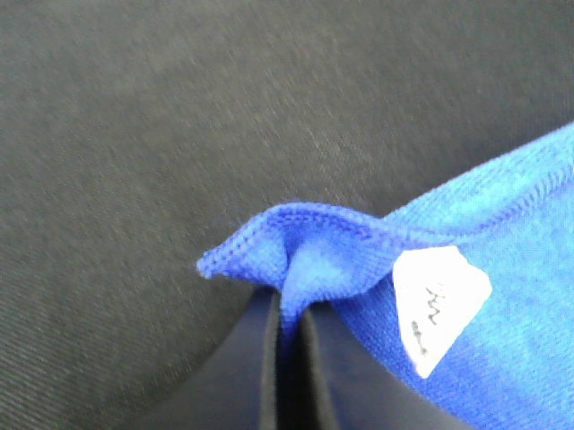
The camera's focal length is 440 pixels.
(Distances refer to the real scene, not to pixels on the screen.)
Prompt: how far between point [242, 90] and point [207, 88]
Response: 2.1 cm

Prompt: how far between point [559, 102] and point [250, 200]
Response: 16.0 cm

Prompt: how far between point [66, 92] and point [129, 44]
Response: 5.1 cm

